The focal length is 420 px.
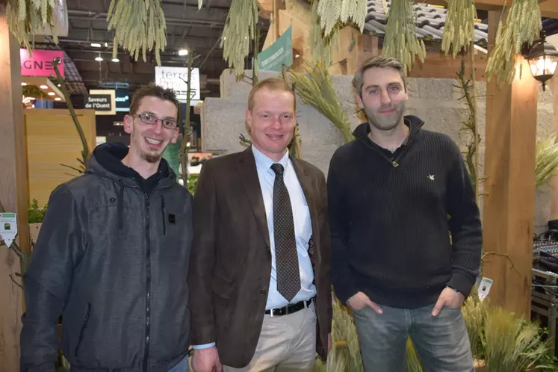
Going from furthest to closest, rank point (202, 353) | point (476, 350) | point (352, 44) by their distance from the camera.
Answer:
point (352, 44) → point (476, 350) → point (202, 353)

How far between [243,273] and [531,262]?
268 centimetres

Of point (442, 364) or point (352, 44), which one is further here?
point (352, 44)

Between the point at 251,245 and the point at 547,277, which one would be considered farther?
the point at 547,277

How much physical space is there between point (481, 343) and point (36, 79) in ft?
20.7

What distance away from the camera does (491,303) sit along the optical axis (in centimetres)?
333

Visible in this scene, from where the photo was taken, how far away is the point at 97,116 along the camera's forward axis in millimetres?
21016

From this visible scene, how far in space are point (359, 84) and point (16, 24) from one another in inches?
49.0

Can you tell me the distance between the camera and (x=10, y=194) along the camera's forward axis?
2.49 m

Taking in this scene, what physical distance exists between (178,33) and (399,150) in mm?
11682

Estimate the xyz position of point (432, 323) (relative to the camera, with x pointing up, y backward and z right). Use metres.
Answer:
(-0.55, -1.69, 0.61)

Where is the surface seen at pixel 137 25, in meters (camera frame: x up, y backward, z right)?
(0.45, -1.19, -0.40)

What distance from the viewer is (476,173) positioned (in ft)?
10.1

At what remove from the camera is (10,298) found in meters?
2.61

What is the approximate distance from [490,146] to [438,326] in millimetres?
2120

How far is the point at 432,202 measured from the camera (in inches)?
66.6

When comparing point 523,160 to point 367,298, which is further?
point 523,160

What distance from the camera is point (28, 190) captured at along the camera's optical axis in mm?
4648

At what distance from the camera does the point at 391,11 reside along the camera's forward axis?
59.9 inches

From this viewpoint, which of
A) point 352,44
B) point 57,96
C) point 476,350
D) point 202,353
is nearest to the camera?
point 202,353

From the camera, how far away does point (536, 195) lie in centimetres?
397

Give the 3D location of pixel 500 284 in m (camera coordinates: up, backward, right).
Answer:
(-0.77, -3.30, 1.73)

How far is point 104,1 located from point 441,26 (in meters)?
7.64
